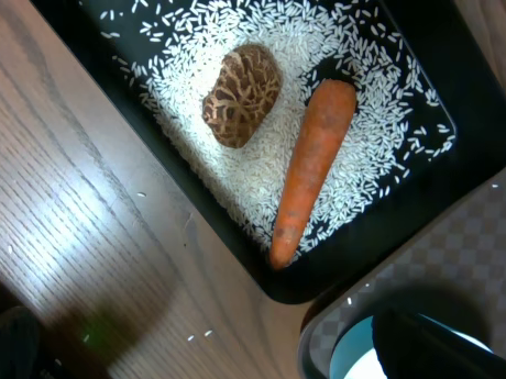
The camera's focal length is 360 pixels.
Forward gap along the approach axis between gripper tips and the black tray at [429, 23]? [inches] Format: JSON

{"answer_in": 6.8}

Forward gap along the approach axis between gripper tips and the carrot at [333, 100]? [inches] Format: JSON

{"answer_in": 6.1}

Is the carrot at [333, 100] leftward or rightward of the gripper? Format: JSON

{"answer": "right"}

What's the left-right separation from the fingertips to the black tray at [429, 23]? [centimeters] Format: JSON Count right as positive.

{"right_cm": 13.8}

